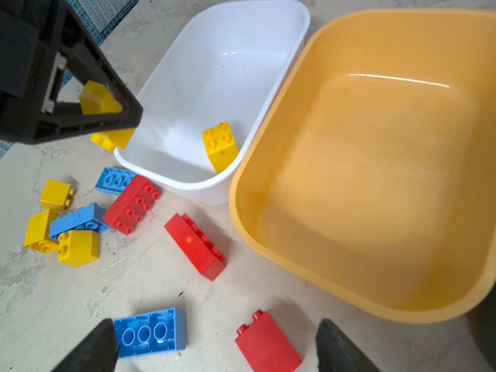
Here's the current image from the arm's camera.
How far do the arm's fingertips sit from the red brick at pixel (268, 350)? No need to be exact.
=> 11cm
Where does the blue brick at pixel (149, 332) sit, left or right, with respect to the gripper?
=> left
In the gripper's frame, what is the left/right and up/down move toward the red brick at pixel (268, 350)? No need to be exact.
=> 4cm to the right; 9cm down
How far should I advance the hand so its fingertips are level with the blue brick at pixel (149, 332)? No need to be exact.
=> 9cm
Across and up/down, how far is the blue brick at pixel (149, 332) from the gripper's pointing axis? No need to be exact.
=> 6cm to the left; 12cm down
